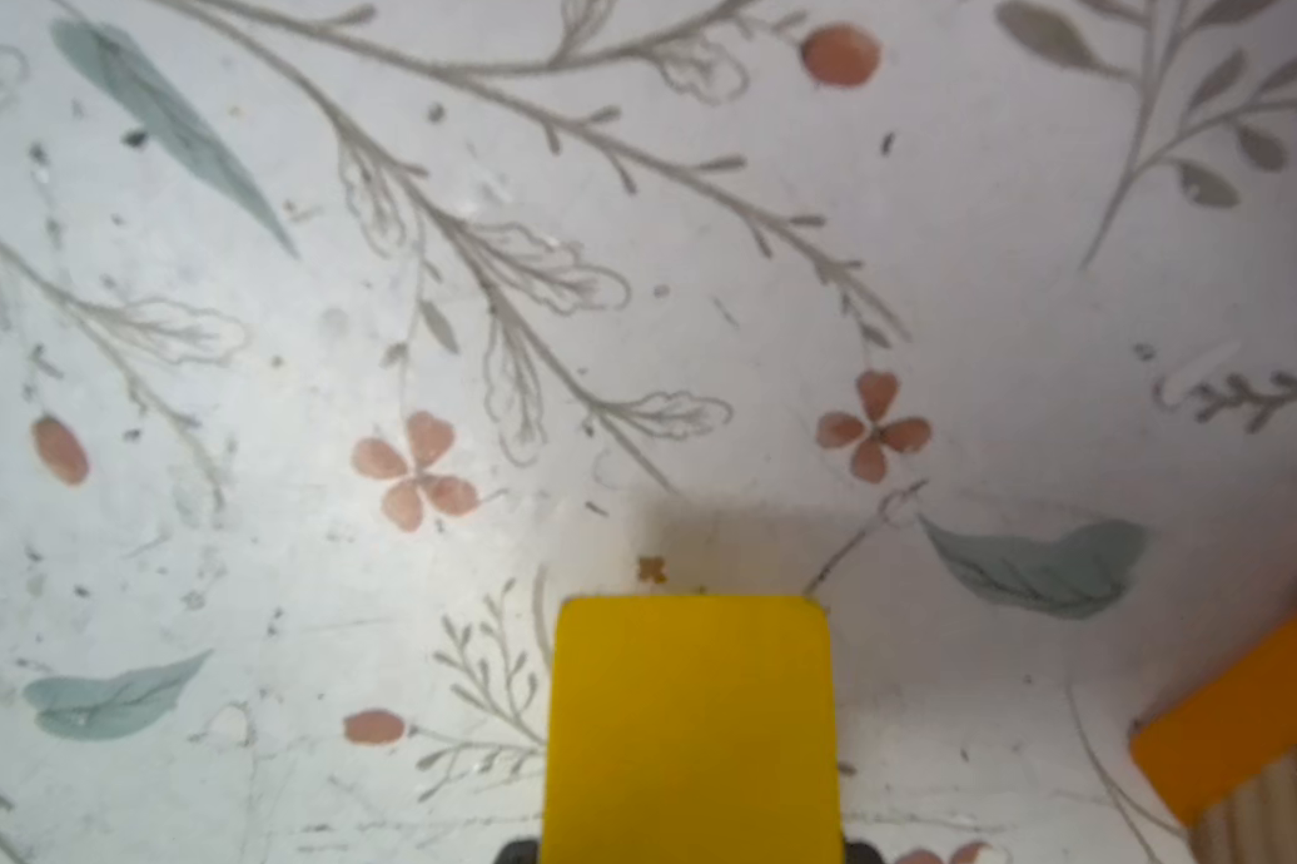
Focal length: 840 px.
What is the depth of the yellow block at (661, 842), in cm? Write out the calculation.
Actual span: about 2.9 cm
Edge pixels: (541, 842), (841, 844)
Span in pixels = sqrt((841 - 541)^2 + (844 - 842)^2) = 300 px
Distance from the camera = focal length * actual span / span in pixels = 840 * 2.9 / 300 = 8.1 cm
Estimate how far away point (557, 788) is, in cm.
8.2
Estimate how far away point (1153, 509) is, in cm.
10.3
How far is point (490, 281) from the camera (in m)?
0.094
